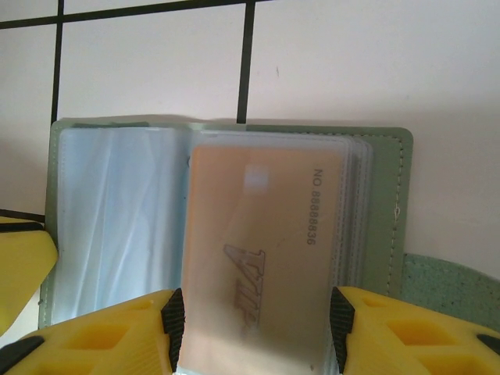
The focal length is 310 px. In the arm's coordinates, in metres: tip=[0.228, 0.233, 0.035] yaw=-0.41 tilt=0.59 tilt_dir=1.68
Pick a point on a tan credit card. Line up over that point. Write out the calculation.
Tan credit card: pixel (262, 203)
Spot straight below the gripper: (267, 294)
Error right in the image ≈ -0.001 m
Error up in the image ≈ 0.030 m
Image right, in the arm's axes = (cos(yaw), sin(yaw)) = (cos(-0.41), sin(-0.41)) = (0.917, -0.399)
Image up, in the arm's axes = (-sin(yaw), cos(yaw)) = (0.399, 0.917)
Move = error right · image right + error up · image up = -0.001 · (0.917, -0.399) + 0.030 · (0.399, 0.917) = (0.011, 0.028) m
Goal = tip + move = (0.228, 0.233) + (0.011, 0.028) = (0.239, 0.261) m
Distance to move = √(0.011² + 0.028²) = 0.030 m
Lined up before the move (within 0.02 m)? 0.030 ≥ 0.02, so no
